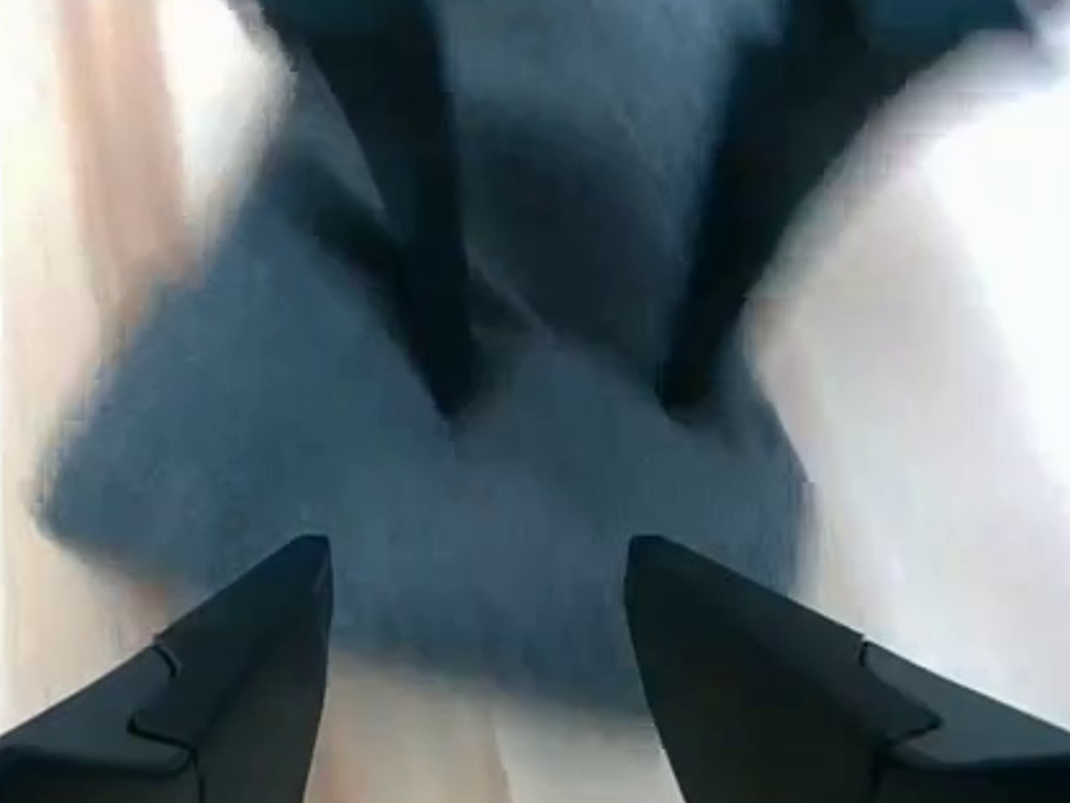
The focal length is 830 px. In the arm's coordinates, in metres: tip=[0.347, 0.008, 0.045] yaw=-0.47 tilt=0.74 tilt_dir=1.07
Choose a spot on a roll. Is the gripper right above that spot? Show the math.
Roll: at (440, 486)
Going straight down, the gripper lands at: (461, 633)
Gap right in the picture: about -0.004 m
Gap up in the picture: about 0.027 m
Picture right, in the arm's axes = (cos(yaw), sin(yaw)) = (cos(-0.47), sin(-0.47)) = (0.892, -0.453)
Picture up, in the arm's axes = (-sin(yaw), cos(yaw)) = (0.453, 0.892)
Move = gap right * picture right + gap up * picture up = -0.004 * (0.892, -0.453) + 0.027 * (0.453, 0.892) = (0.009, 0.026) m
New position = tip + move = (0.347, 0.008) + (0.009, 0.026) = (0.356, 0.034) m
Distance to move = sqrt(0.009^2 + 0.026^2) = 0.028 m
Lined up (within 0.02 m)? 0.028 >= 0.02, so no
